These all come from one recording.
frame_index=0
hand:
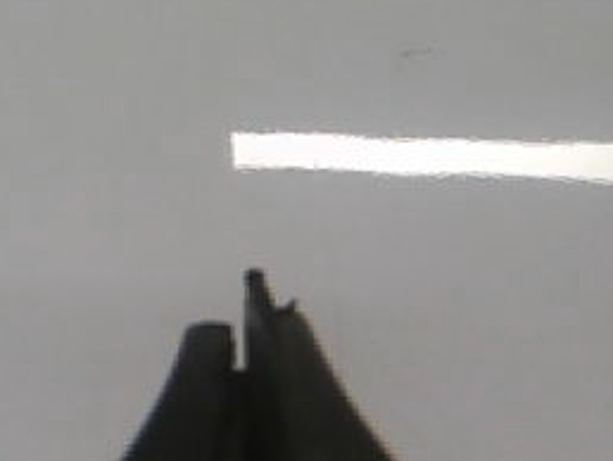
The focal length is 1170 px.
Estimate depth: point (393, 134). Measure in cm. The depth is 33.1 centimetres.
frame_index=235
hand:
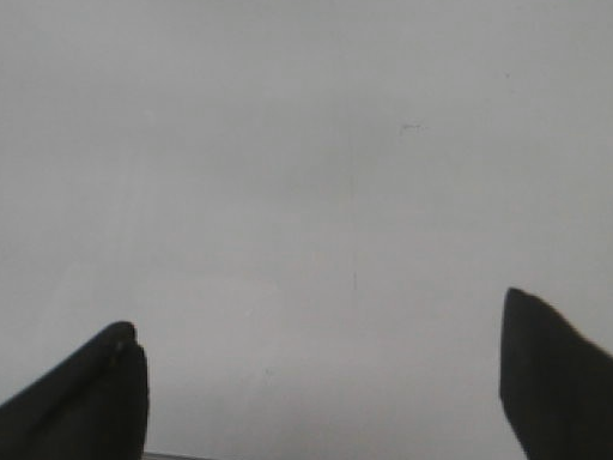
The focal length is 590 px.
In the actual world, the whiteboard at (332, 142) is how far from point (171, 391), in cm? Approximately 20.0 centimetres.
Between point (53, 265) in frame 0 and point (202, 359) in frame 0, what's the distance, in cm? Looks like 23.6 centimetres.
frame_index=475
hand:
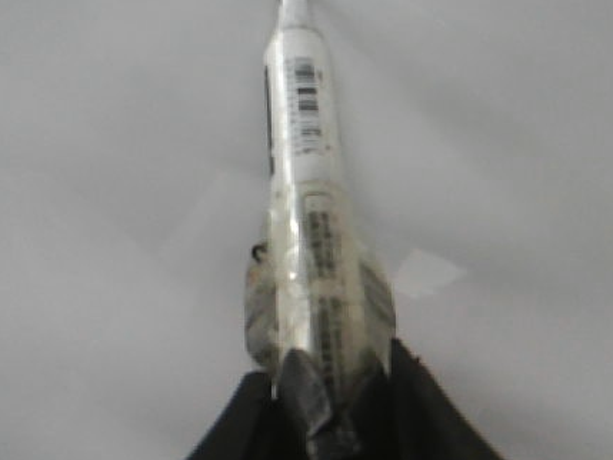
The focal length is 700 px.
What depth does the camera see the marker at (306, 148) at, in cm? Close to 15.6 centimetres.
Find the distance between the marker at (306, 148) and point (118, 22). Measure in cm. Roughly 8.3 centimetres in a straight line.
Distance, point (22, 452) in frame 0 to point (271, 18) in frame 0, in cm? It comes to 14.1 centimetres.
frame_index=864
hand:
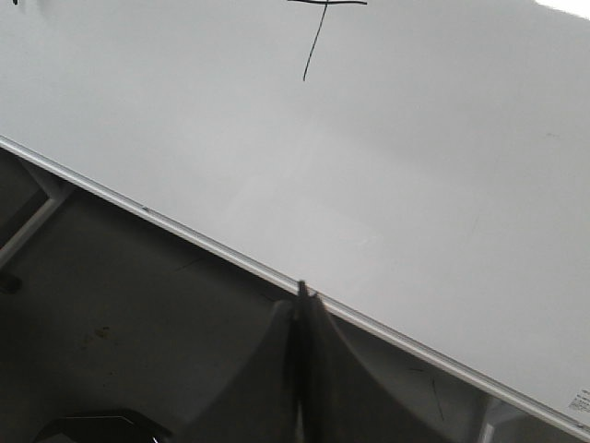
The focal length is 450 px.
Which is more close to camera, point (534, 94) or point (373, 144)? point (534, 94)
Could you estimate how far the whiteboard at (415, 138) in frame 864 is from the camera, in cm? Approximately 40.1 centimetres.
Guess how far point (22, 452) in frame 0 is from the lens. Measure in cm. 33.4 centimetres.
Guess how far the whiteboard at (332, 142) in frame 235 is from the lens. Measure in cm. Depth: 31.2 centimetres.
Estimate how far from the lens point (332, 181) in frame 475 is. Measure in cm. Around 15.0 centimetres.
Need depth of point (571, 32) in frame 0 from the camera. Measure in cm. Maybe 33.0 centimetres.
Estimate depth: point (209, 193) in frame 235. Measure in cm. It's 33.1 centimetres away.
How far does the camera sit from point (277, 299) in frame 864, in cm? Estimated at 126.8 centimetres.
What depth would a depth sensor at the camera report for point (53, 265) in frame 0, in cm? Point (53, 265) in frame 0 sits about 33.4 centimetres away.
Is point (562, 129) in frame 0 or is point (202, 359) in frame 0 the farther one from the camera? I'd go with point (562, 129) in frame 0.
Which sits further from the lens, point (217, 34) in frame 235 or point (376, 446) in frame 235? Point (376, 446) in frame 235 is more distant.
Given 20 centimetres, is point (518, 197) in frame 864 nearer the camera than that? No.
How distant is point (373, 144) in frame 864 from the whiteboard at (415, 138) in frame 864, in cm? roughly 3.8 centimetres
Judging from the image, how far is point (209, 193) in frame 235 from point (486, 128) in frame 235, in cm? About 15.4 centimetres apart.
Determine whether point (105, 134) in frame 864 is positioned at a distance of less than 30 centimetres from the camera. No.
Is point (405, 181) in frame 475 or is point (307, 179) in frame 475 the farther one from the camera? Probably point (405, 181) in frame 475.
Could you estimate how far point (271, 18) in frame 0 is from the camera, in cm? 33.3 centimetres.
